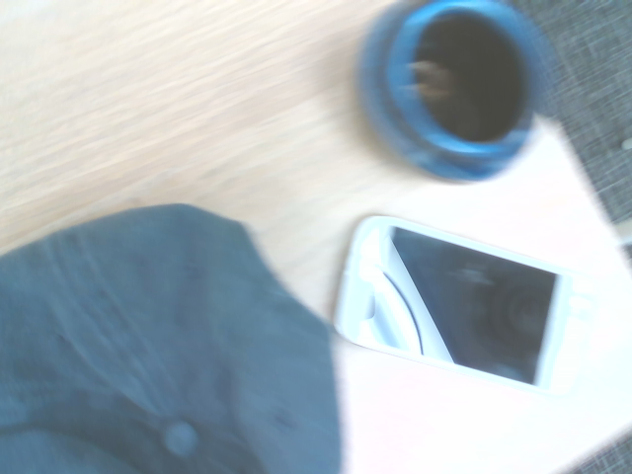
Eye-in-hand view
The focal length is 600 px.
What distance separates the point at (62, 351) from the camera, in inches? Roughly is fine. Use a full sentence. The camera's distance to the point at (62, 351) comes out to 10 inches.
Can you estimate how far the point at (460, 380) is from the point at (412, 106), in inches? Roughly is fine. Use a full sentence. Going straight from the point at (412, 106) to the point at (460, 380) covers 6 inches.
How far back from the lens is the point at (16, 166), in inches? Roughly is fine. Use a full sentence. Seen from the camera, the point at (16, 166) lies at a depth of 11 inches.
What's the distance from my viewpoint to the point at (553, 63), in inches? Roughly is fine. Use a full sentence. The point at (553, 63) sits 44 inches from the camera.
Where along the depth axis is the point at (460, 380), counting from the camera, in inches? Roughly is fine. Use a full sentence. From the look of it, the point at (460, 380) is 12 inches from the camera.
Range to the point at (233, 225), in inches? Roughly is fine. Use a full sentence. From the lens, the point at (233, 225) is about 10 inches away.
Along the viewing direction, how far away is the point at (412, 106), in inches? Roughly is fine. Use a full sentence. The point at (412, 106) lies at roughly 9 inches from the camera.
